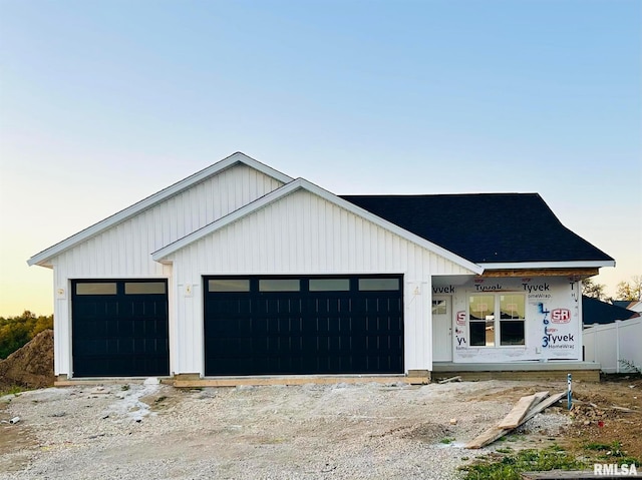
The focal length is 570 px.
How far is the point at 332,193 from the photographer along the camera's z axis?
13477 mm

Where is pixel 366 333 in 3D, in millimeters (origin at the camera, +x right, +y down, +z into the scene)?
(1097, 2243, 13789)

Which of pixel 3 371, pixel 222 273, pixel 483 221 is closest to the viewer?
pixel 222 273

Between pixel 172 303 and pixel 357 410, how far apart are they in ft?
19.1

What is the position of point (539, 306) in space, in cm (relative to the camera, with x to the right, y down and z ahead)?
(607, 184, 1597)

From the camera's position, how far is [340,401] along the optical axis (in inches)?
453

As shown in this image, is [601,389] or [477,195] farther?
[477,195]

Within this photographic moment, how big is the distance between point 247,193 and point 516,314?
819cm

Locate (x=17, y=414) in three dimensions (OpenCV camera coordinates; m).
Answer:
(-5.98, 3.44, 11.30)

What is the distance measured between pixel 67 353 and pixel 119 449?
660 cm

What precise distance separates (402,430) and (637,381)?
9.95 meters

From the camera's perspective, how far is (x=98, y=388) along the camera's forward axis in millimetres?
13430

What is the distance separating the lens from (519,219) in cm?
1709

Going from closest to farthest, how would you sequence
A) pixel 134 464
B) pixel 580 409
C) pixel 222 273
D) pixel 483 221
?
pixel 134 464
pixel 580 409
pixel 222 273
pixel 483 221

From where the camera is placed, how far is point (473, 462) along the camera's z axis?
6.86 m

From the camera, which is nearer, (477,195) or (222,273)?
(222,273)

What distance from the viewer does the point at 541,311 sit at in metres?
16.0

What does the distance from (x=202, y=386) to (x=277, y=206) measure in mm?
4561

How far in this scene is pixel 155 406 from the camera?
11.7 m

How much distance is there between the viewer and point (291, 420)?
1009 centimetres

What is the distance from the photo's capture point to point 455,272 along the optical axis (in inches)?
534

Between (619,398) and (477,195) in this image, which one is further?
(477,195)

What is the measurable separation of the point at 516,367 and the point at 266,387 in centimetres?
659
